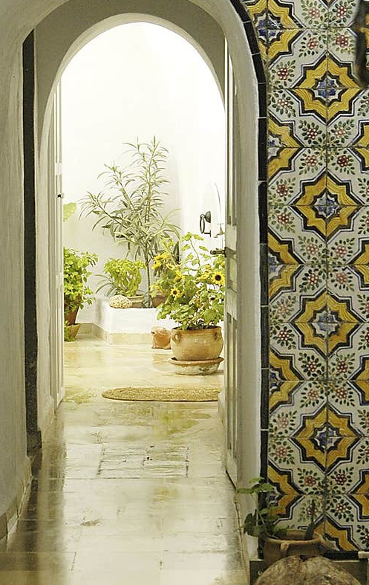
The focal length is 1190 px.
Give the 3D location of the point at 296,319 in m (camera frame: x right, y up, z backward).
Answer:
(0.43, -0.10, -4.56)

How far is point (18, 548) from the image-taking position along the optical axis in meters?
5.06

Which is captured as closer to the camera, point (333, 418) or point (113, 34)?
point (333, 418)

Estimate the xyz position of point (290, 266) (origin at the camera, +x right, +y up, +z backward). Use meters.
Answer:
(0.40, 0.10, -4.55)

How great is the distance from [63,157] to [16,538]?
8.80m

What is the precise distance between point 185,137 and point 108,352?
305 centimetres

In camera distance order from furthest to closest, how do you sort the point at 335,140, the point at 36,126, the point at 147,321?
the point at 147,321 → the point at 36,126 → the point at 335,140

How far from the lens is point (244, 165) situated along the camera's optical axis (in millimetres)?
4876

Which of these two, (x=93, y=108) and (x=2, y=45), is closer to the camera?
(x=2, y=45)

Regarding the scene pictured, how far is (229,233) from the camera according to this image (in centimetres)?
616

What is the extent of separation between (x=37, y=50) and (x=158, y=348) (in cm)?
450

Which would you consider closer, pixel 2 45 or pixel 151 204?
pixel 2 45

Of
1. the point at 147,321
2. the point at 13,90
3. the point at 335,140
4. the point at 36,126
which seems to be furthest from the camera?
the point at 147,321

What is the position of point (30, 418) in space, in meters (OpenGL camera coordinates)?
(-0.93, -0.76, -7.11)

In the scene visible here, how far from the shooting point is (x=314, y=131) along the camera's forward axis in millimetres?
4525

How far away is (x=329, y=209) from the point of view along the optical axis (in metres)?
4.54

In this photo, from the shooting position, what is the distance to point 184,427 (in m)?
7.71

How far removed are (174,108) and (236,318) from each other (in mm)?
7829

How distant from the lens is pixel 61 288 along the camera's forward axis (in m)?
8.78

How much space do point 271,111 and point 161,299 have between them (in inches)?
327

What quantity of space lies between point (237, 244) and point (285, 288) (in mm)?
1046

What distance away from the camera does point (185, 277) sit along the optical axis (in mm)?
10432

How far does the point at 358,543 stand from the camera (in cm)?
459
